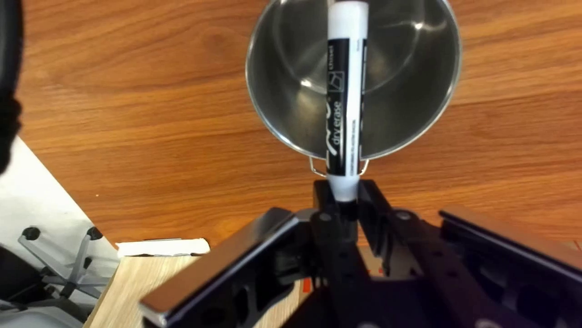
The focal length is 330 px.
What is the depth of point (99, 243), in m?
1.637
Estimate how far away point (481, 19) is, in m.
0.183
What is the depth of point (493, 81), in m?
0.204
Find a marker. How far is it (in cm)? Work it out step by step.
Position in the image: (340, 110)
Edge pixels: (326, 100), (362, 102)
Span in the image = √((362 − 326)² + (102 − 100)²) = 36 px
Physical span ≈ 1.5 cm
Depth = focal length × physical span / span in the image = 330 × 1.5 / 36 = 13.8 cm
